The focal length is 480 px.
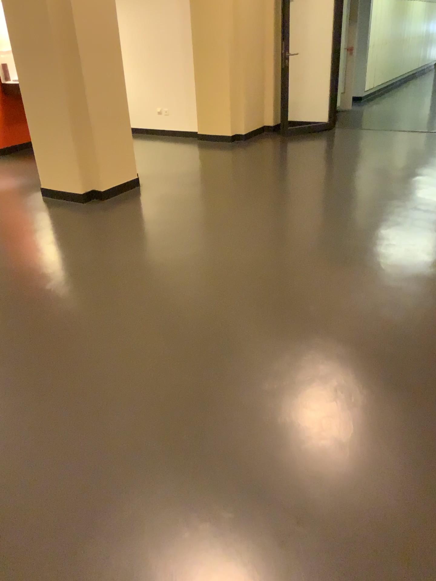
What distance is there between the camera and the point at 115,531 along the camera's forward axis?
5.02ft

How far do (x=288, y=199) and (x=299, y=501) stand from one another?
10.5 ft

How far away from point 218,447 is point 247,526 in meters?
0.35

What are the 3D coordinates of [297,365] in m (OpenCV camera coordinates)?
(0.38, 0.38, 2.24)

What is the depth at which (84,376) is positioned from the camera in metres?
2.25

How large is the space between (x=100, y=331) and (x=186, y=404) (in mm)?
789

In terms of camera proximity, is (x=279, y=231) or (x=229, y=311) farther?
(x=279, y=231)

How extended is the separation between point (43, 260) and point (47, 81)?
5.79 ft

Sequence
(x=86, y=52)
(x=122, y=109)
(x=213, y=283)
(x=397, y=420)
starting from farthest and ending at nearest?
(x=122, y=109) → (x=86, y=52) → (x=213, y=283) → (x=397, y=420)

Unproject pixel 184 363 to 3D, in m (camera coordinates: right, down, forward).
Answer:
(-0.16, 0.38, 2.30)

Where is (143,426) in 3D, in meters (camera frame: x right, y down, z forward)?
(-0.30, 0.58, 1.94)

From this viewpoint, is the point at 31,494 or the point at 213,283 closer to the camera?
the point at 31,494

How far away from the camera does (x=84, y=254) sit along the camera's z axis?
3521 millimetres

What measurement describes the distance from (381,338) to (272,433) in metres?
0.86

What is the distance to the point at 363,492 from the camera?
1.62 m

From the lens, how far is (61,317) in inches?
108

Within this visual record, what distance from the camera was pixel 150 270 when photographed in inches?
127

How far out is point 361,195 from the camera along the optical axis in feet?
14.4

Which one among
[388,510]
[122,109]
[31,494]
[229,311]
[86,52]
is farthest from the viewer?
[122,109]

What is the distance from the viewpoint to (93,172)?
178 inches

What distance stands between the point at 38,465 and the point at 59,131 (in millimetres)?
3421

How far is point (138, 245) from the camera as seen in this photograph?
362 cm
